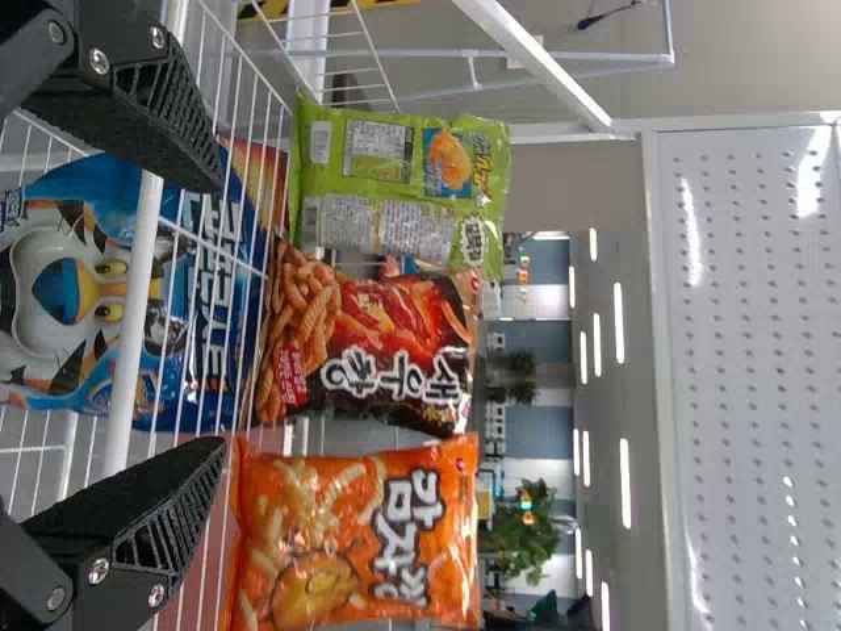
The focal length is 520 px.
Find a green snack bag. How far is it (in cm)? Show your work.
Location: (404, 184)
Endpoints: (291, 174), (505, 201)
Apparent size = √((505 − 291)² + (201 − 174)²) = 216 px
Actual size ≈ 21.3 cm
Distance from the camera = focal length × actual size / apparent size = 520 × 21.3 / 216 = 51.3 cm
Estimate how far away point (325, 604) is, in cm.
40.1
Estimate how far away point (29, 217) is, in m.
0.433
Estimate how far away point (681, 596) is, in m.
0.437
